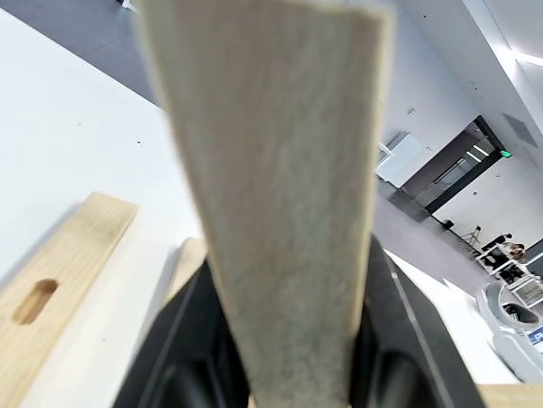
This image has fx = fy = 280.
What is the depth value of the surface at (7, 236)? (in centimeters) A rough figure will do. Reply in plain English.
The surface at (7, 236) lies at roughly 20 centimeters from the camera.
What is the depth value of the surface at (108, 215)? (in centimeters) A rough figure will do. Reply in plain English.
The surface at (108, 215) lies at roughly 25 centimeters from the camera.
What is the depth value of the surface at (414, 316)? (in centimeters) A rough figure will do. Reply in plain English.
The surface at (414, 316) lies at roughly 5 centimeters from the camera.
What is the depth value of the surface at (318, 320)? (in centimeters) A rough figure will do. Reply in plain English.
The surface at (318, 320) lies at roughly 5 centimeters from the camera.
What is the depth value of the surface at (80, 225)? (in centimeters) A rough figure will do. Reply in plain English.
The surface at (80, 225) lies at roughly 23 centimeters from the camera.
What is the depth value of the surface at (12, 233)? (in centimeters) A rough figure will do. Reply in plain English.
The surface at (12, 233) lies at roughly 20 centimeters from the camera.
